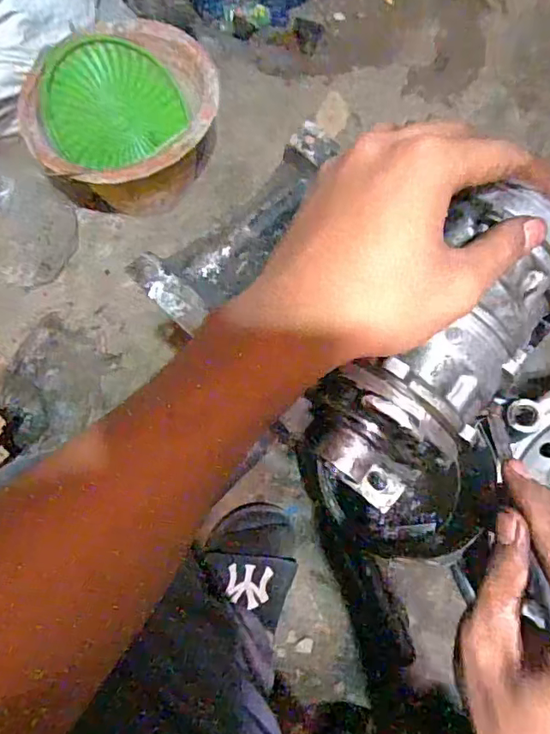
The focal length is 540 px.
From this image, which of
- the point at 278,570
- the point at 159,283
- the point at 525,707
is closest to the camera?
the point at 525,707

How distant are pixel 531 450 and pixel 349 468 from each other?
460 millimetres

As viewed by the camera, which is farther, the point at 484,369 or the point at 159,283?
the point at 159,283

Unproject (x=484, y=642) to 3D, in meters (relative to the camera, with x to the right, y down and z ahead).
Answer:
(0.093, 0.123, 0.238)

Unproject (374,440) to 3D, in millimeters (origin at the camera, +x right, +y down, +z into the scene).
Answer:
(50, 37, 268)

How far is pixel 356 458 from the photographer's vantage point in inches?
10.66

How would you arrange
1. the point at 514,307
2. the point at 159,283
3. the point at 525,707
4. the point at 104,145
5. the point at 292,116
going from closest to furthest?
the point at 525,707 → the point at 514,307 → the point at 159,283 → the point at 104,145 → the point at 292,116

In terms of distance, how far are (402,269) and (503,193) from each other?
91mm

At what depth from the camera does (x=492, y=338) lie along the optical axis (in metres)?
0.255

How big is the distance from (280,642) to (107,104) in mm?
755

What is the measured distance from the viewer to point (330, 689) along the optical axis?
25.51 inches

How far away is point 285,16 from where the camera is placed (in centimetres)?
99.4

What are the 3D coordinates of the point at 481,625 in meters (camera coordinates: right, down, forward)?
(0.093, 0.116, 0.240)

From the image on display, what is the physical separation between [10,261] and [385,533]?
0.658m

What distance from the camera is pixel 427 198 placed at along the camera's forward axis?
21.5 cm

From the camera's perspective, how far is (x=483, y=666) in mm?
237

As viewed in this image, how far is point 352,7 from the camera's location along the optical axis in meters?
1.003

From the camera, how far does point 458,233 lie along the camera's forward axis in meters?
0.267

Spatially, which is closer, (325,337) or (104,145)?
(325,337)

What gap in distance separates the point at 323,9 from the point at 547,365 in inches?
29.19

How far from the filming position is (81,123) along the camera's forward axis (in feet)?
2.489

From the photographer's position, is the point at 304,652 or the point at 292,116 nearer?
the point at 304,652

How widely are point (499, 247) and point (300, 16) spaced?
956 millimetres
